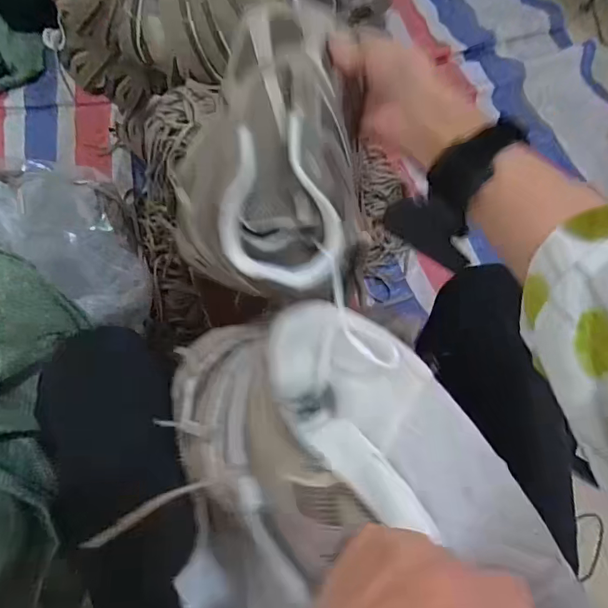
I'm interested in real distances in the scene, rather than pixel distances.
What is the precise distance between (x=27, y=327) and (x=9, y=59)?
899 mm

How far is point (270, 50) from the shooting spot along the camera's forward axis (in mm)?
379

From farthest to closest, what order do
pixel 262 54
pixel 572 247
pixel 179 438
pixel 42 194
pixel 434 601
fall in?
pixel 42 194 → pixel 262 54 → pixel 179 438 → pixel 572 247 → pixel 434 601

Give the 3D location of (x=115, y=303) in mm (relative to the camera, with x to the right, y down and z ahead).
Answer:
(-263, -1, 628)

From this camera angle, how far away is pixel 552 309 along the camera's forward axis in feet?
0.805

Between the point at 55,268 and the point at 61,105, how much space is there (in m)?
0.594

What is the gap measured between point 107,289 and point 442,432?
55.2cm

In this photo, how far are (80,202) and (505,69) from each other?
3.040 feet

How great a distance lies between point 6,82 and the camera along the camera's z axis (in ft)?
3.392

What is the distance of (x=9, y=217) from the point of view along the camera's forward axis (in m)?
0.501

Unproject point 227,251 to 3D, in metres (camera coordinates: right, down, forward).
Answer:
(-0.059, -0.040, 0.348)

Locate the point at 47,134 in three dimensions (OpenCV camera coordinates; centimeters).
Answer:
(-57.0, -37.7, 100.8)

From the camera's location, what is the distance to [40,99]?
1027 mm

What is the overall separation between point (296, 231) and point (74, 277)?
1.378 feet

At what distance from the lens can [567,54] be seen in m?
1.069

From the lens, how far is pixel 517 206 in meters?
0.284

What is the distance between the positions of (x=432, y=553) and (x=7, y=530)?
411mm

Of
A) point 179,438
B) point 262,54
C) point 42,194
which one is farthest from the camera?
point 42,194

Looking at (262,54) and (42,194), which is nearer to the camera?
(262,54)

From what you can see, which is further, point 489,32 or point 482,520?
point 489,32

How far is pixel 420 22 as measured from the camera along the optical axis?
3.741ft

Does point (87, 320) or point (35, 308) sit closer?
point (35, 308)

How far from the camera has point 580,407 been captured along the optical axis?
0.772ft
